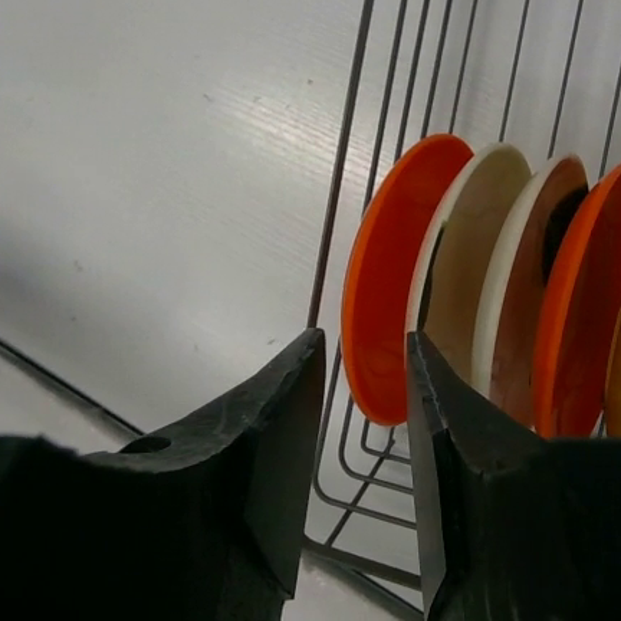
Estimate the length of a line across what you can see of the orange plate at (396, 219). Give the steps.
Physical size ~ 12.6 cm
Edge pixels: (360, 407), (428, 136)
Size in pixels = sqrt((428 - 360)**2 + (407 - 136)**2) = 279 px
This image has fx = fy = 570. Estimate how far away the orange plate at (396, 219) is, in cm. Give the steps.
Distance from the camera = focal length * physical size / size in pixels = 570 * 12.6 / 279 = 25.7 cm
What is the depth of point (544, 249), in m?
0.236
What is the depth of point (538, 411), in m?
0.224
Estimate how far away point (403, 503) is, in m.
0.373
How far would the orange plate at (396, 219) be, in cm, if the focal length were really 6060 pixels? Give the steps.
Distance from the camera = focal length * physical size / size in pixels = 6060 * 12.6 / 279 = 273.7 cm
